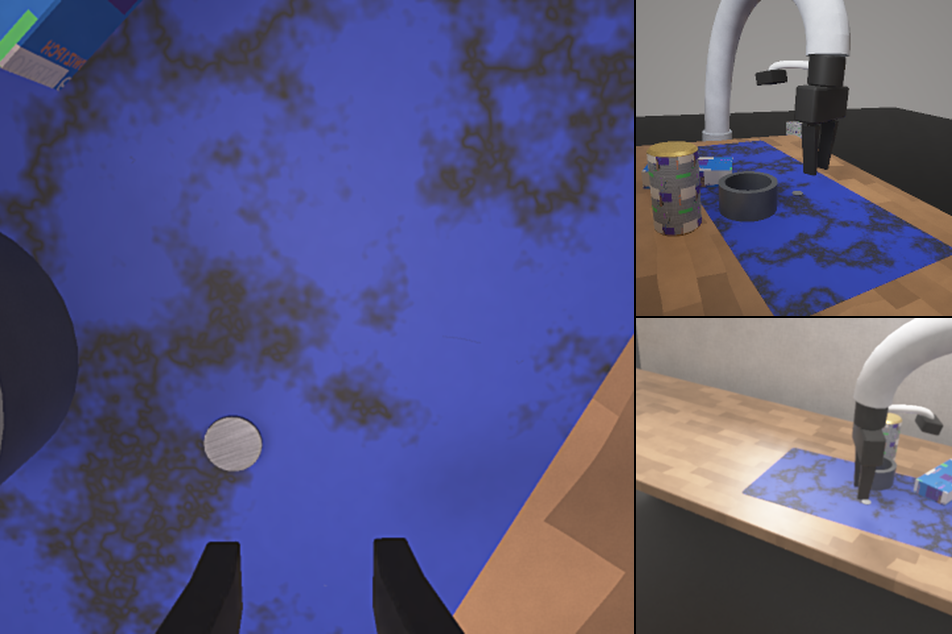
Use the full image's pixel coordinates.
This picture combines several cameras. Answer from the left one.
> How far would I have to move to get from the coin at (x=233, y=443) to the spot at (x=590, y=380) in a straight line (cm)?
12.7
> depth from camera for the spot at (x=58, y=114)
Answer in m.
0.183
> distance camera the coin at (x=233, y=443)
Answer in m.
0.204
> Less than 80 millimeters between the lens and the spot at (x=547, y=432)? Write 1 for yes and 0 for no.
0
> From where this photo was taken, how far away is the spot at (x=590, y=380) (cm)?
20.0
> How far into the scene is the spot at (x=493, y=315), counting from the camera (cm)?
19.6
